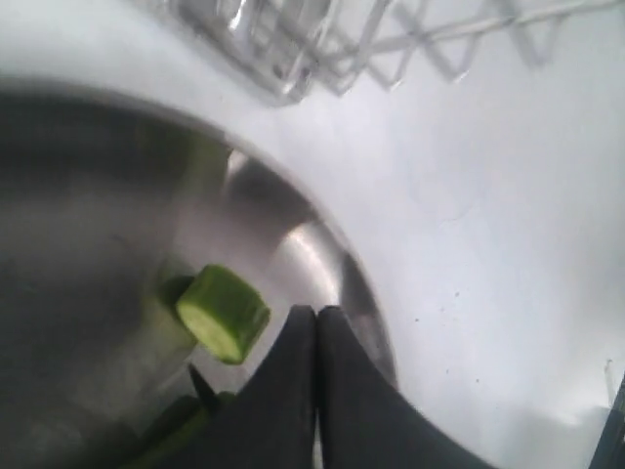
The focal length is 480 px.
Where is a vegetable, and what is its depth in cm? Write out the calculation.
Position in the image: (220, 308)
Opposite edges: (189, 286), (256, 339)
Span in pixels = sqrt((256 - 189)**2 + (339 - 286)**2) = 85 px
Physical span ~ 2.5 cm
Distance = focal length * physical span / span in pixels = 480 * 2.5 / 85 = 14.1 cm
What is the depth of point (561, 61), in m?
0.377
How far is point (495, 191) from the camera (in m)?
0.300
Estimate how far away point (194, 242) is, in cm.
15.4
